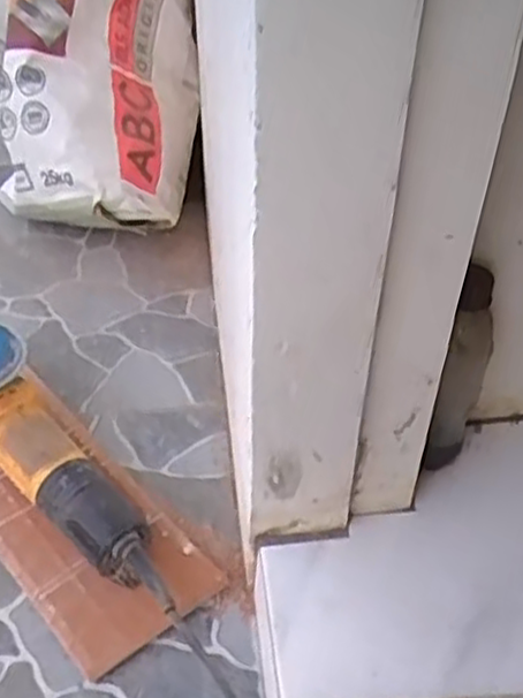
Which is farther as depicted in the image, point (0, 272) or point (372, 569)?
point (0, 272)

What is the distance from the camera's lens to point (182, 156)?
1.046m

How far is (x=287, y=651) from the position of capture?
0.576m

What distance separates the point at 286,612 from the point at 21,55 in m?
0.668

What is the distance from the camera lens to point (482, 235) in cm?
60.7

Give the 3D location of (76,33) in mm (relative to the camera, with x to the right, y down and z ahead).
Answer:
(-204, -349, 953)

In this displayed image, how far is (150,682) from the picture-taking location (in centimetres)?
64.0

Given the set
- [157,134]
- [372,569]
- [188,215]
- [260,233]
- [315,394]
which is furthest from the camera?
[188,215]

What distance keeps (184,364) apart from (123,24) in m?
0.410

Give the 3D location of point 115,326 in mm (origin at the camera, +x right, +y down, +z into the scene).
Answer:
(-161, -24, 942)

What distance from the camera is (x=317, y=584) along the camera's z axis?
0.609 meters

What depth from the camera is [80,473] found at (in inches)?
27.63

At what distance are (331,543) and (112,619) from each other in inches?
7.40

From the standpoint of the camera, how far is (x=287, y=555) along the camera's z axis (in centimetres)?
63.2

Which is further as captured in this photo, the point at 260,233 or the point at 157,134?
the point at 157,134

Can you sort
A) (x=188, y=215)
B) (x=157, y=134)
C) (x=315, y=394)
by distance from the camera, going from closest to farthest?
(x=315, y=394) → (x=157, y=134) → (x=188, y=215)

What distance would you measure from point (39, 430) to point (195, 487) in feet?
0.483

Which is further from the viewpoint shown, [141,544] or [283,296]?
[141,544]

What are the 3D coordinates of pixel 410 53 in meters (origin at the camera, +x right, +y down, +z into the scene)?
(0.072, -0.142, 0.407)

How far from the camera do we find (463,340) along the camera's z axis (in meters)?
0.596

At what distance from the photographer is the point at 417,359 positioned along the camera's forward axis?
55.2cm

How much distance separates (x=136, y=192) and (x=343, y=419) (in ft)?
1.535

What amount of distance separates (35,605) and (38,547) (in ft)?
0.177
